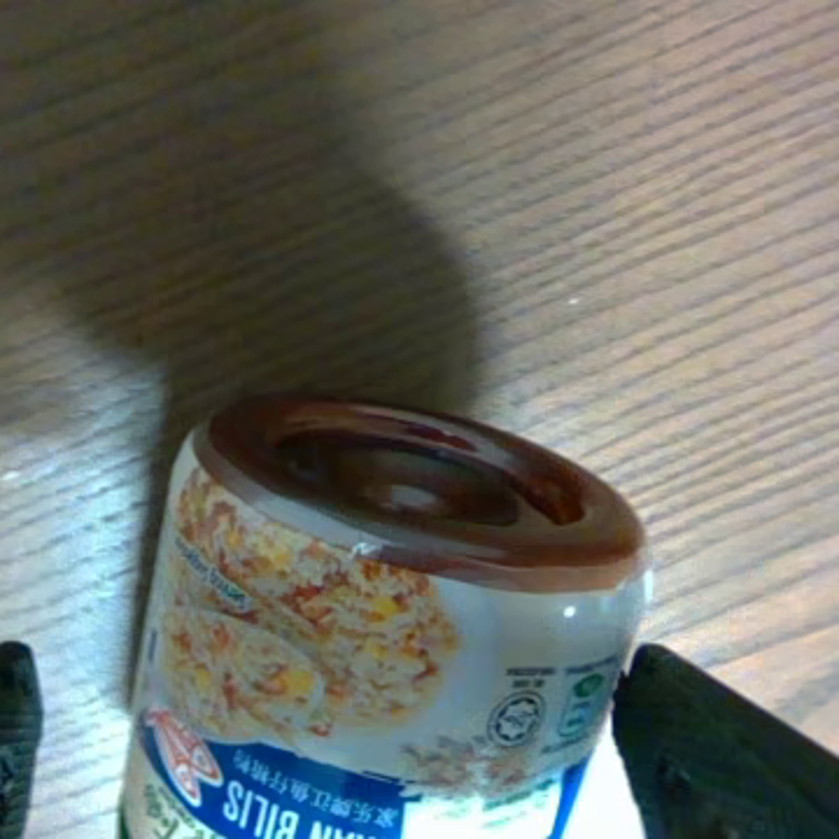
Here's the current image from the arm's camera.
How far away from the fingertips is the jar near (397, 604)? 0.024m
